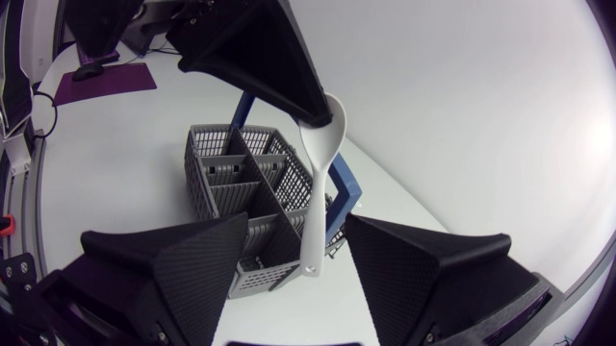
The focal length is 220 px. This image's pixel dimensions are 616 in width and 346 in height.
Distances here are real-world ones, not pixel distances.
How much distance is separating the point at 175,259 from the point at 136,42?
1032mm

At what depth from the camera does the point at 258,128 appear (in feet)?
1.15

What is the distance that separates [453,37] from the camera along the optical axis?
1.530 feet

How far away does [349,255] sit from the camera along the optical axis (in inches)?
14.68

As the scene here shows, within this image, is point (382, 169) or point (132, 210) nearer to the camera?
point (132, 210)

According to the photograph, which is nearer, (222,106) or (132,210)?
(132,210)

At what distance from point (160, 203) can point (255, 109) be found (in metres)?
0.44

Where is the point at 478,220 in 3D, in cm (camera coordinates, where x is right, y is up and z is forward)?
(60.2, -19.7, 53.1)

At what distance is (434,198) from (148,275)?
2.550 feet

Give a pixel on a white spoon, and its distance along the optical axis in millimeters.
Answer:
(322,158), 122 millimeters

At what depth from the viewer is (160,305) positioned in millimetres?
36

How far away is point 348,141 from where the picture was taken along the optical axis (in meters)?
0.77

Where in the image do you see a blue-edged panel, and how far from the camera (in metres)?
(343,196), 0.162 metres

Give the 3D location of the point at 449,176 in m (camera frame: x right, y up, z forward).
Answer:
(0.486, -0.047, 0.585)

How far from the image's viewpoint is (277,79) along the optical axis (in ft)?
0.31

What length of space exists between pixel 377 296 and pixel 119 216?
33.9cm

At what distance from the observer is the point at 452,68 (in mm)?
503

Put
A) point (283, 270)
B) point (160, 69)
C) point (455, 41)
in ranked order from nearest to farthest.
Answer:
1. point (283, 270)
2. point (455, 41)
3. point (160, 69)

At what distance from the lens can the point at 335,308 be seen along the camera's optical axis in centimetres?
27.8
